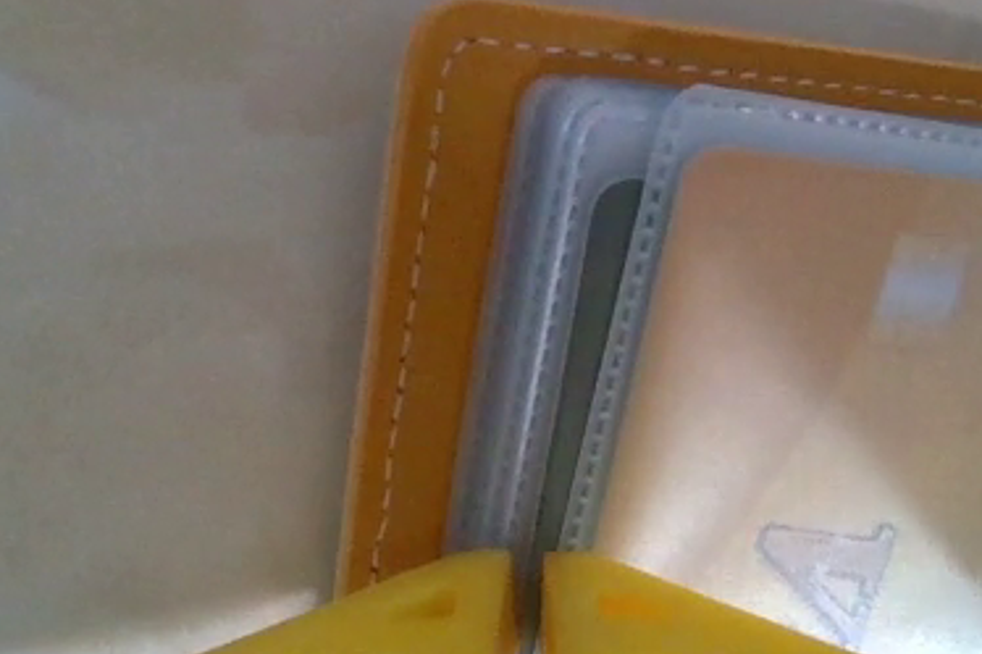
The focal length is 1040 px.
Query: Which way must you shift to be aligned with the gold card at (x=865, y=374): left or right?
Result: Right!
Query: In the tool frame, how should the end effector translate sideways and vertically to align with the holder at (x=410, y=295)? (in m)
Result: Move the gripper 0.010 metres left and 0.028 metres up.
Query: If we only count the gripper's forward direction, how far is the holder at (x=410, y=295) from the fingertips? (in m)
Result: Around 0.006 metres forward.
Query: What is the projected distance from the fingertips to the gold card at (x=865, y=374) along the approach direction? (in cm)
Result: Approximately 1.2 centimetres.
